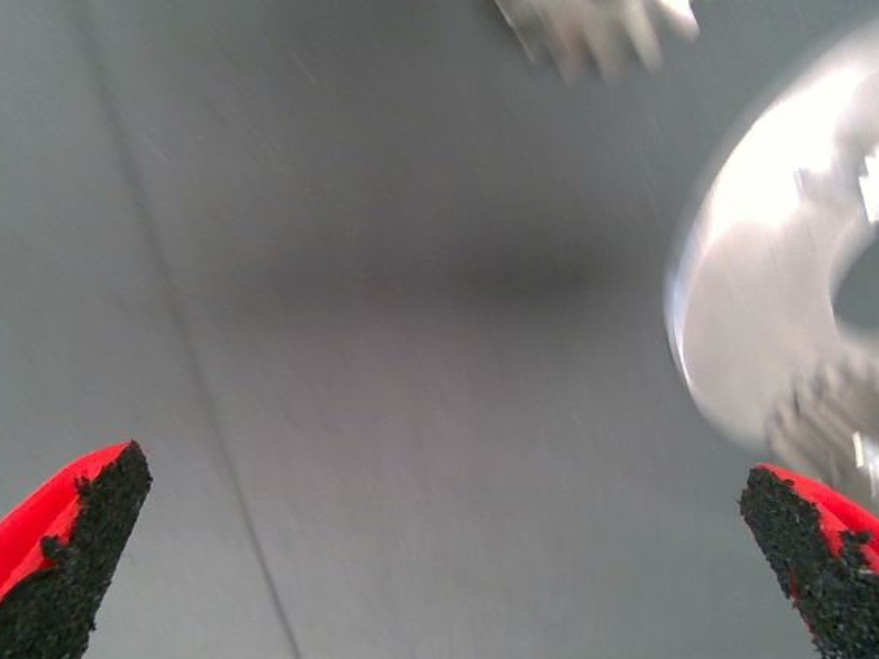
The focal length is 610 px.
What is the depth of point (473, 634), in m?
0.246
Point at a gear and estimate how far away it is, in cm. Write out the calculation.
Pixel: (576, 5)
Edges: (505, 15), (693, 15)
Apparent size = 693 - 505 = 188 px
Real size ≈ 4.2 cm
Depth = focal length * real size / apparent size = 610 * 4.2 / 188 = 13.6 cm
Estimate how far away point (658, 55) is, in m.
0.135
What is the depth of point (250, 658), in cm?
24.3
